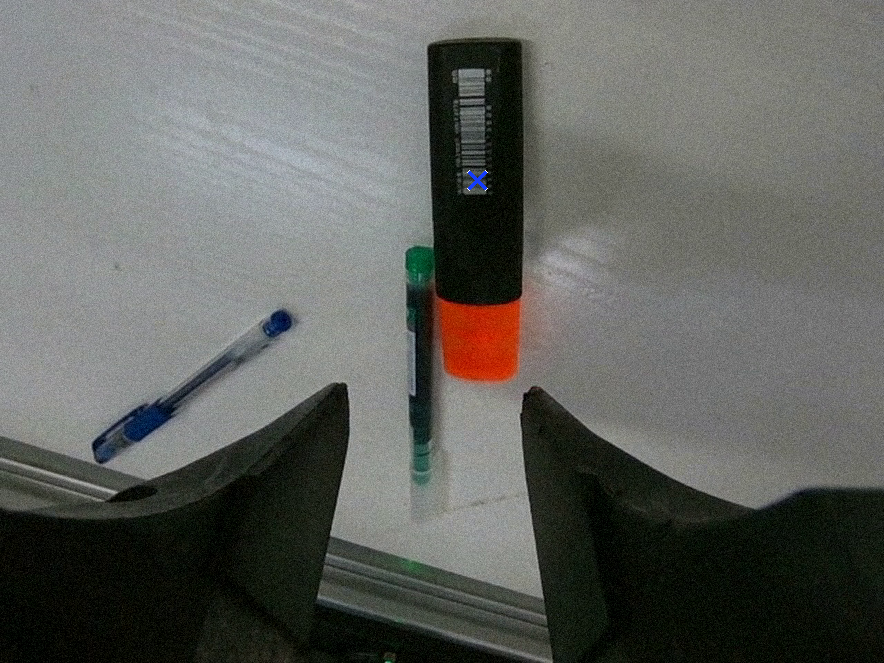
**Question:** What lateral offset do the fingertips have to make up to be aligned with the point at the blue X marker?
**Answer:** 0.012 meters to the right, roughly.

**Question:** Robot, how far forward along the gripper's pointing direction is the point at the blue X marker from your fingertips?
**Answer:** The point at the blue X marker: 0.044 meters.

